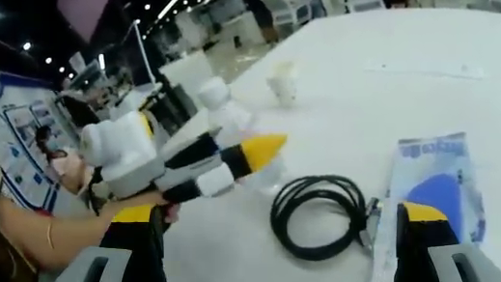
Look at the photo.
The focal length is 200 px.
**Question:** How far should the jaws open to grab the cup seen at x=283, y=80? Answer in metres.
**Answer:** 0.055 m

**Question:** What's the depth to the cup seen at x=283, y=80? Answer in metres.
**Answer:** 0.398 m

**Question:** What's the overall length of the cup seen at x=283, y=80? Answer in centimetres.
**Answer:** 9.1 cm

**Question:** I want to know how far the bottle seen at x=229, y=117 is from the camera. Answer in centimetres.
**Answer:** 21.9 cm

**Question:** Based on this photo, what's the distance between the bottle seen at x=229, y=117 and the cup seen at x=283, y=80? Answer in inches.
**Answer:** 8.0 in

